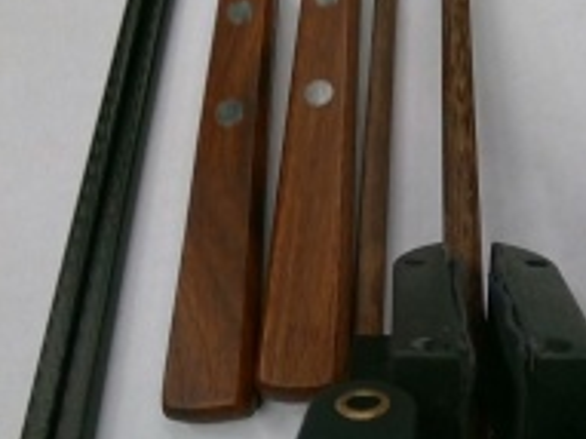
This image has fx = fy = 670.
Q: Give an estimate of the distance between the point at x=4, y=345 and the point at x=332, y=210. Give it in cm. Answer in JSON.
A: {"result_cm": 6.9}
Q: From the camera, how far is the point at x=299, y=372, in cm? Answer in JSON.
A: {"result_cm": 11.5}
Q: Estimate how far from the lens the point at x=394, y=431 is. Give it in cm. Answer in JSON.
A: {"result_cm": 6.1}
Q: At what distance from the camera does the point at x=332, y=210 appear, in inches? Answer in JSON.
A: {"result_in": 5.0}
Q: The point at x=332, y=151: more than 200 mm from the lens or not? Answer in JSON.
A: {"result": false}
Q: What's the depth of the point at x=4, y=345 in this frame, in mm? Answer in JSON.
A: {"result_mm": 139}
